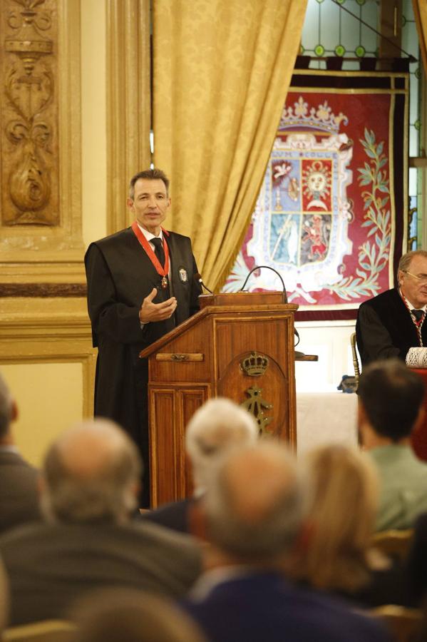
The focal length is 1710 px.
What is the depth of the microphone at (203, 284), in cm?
834.3
